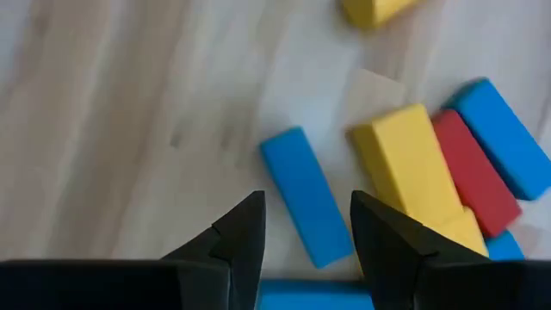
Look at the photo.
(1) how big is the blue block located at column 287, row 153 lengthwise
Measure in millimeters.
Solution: 76 millimeters
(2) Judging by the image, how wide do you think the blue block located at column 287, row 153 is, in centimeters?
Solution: 2.5 centimeters
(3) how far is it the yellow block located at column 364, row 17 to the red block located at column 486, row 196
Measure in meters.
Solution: 0.127 meters
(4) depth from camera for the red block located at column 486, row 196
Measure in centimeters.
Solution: 16.5 centimeters
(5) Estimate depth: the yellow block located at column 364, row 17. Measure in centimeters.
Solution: 14.6 centimeters
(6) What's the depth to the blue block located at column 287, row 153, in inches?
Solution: 6.0 inches
